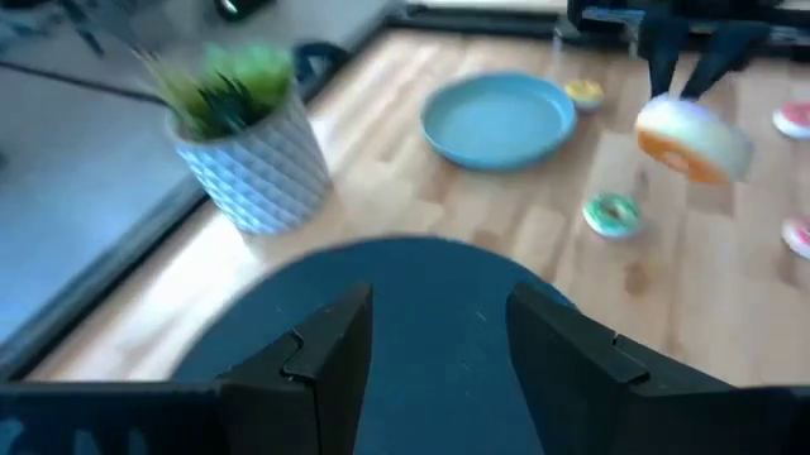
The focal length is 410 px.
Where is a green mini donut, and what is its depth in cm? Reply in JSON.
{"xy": [611, 212], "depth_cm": 39.5}
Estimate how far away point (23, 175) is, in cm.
247.0
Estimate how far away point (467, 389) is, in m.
0.32
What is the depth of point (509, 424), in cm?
29.6
